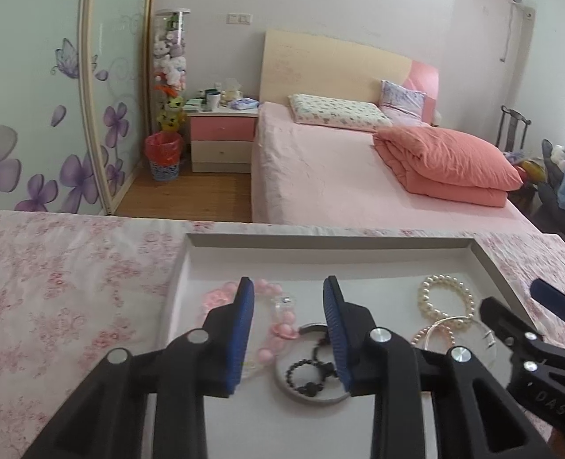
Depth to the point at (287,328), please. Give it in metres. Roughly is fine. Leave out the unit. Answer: 0.2
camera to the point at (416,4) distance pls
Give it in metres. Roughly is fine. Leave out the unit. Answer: 1.4
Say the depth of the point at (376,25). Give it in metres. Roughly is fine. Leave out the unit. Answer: 1.6
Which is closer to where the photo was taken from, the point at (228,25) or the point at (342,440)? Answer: point at (342,440)
